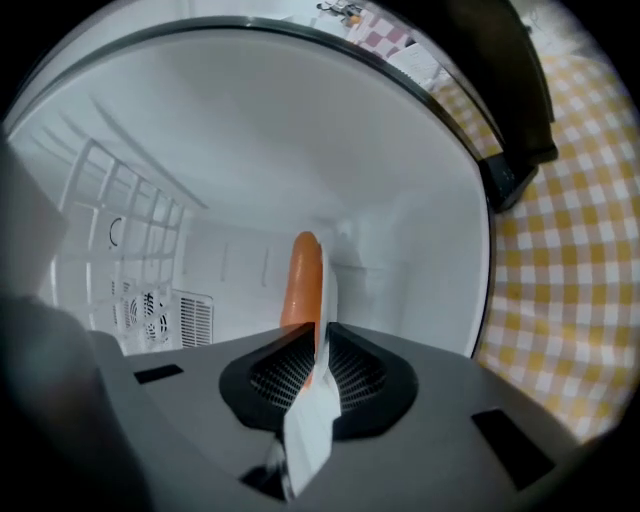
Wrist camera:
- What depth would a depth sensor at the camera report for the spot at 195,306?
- approx. 167 mm
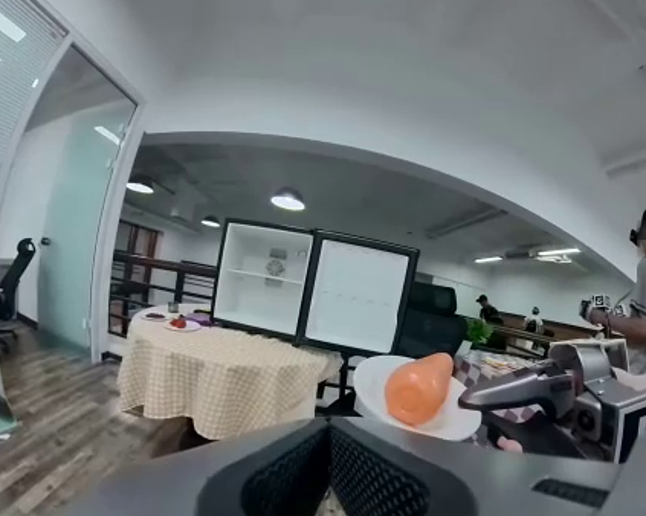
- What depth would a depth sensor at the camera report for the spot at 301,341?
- approx. 796 mm
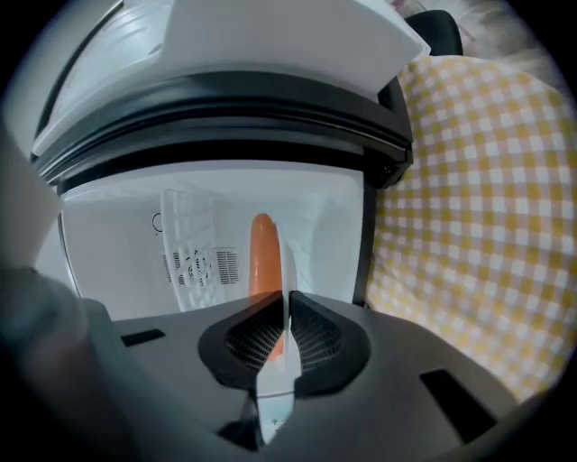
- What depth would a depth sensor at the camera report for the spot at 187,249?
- approx. 161 mm
